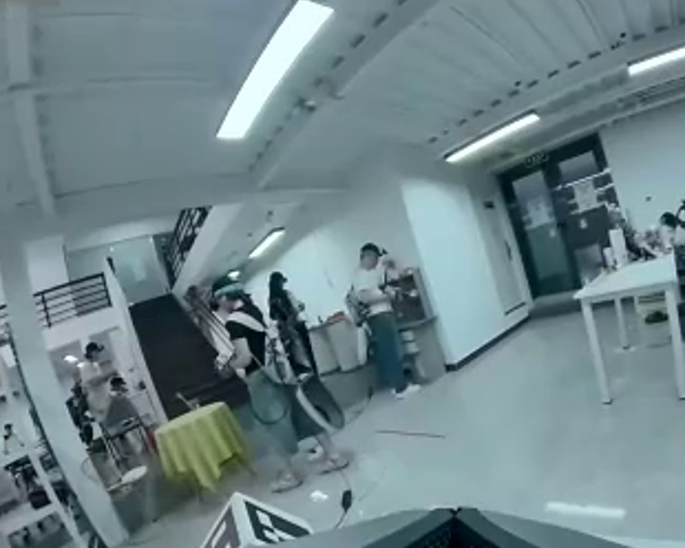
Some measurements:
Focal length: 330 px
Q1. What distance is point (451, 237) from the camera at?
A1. 13.7 ft.

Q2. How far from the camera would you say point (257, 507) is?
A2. 0.6 ft.

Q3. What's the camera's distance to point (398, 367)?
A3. 11.2 ft.

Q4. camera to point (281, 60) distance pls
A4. 6.0 ft.

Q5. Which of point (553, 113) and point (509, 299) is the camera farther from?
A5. Point (509, 299).

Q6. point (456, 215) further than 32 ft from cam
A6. No.

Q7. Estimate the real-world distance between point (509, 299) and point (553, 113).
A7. 8.8 ft.

